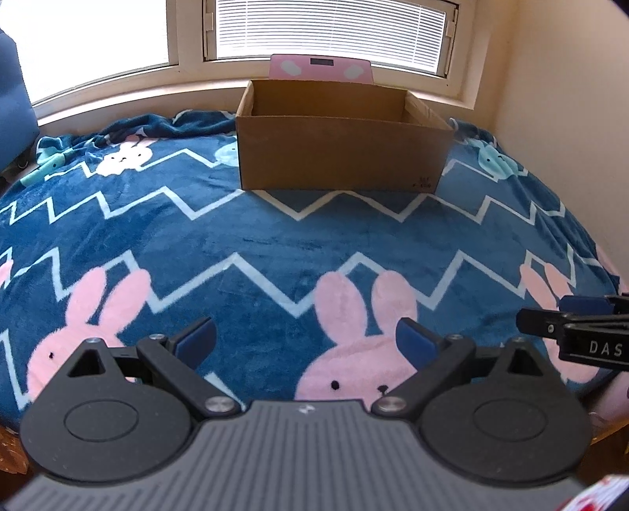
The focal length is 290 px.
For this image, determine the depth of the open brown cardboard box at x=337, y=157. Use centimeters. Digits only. 42.6
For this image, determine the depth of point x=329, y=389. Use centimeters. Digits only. 24.0
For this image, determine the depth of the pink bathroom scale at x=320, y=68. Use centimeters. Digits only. 63.6
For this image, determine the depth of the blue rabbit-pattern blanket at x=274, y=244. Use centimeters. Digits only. 37.2
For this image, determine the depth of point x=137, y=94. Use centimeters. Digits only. 63.2
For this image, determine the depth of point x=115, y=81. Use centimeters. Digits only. 62.7
